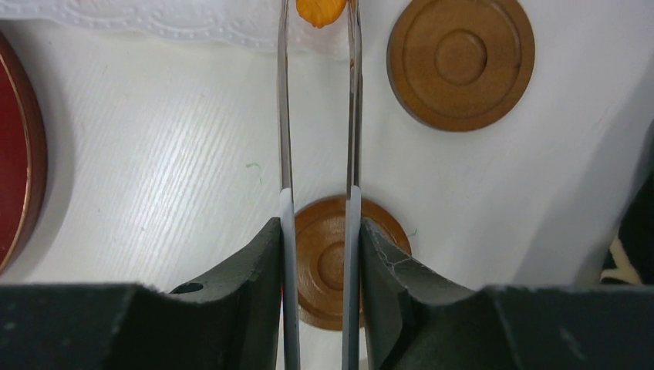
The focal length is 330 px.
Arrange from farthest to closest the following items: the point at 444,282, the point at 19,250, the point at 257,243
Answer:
1. the point at 19,250
2. the point at 257,243
3. the point at 444,282

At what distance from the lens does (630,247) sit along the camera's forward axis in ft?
0.836

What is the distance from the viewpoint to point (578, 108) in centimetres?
26.3

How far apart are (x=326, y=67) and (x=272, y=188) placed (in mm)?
99

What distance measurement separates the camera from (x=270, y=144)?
25.0cm

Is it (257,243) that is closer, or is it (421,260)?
(257,243)

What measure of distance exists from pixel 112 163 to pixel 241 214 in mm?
101

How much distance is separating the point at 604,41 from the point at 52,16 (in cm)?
39.7

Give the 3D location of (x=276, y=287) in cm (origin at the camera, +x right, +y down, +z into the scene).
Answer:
(-1.6, 3.4, 11.1)

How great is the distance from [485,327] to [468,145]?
24.8 cm

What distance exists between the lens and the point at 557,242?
28.0 centimetres

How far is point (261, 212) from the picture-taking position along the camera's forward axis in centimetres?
25.8

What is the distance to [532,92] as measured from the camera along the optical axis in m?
0.258

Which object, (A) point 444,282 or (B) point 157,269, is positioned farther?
(B) point 157,269

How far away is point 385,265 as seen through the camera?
0.295 ft

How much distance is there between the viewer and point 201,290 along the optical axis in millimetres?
70

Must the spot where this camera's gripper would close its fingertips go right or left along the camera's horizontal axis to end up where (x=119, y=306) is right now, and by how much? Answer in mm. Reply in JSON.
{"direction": "left", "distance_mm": 19}

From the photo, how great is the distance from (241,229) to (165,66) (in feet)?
0.428

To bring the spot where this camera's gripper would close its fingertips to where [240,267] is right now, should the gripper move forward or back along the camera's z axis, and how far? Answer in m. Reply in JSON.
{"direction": "back", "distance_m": 0.061}

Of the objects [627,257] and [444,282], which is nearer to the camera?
[444,282]

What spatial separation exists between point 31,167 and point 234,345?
0.235m

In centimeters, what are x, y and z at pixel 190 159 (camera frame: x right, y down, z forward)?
(-10.1, -2.0, 24.7)

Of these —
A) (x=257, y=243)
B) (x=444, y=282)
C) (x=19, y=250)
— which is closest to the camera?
(x=444, y=282)

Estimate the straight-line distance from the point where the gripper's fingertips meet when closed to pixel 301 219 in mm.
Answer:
103

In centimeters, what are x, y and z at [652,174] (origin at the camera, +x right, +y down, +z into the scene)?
(26.6, -0.9, 26.9)

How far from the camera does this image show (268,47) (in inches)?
8.95

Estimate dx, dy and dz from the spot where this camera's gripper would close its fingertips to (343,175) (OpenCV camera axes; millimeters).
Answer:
(16, -25, 109)
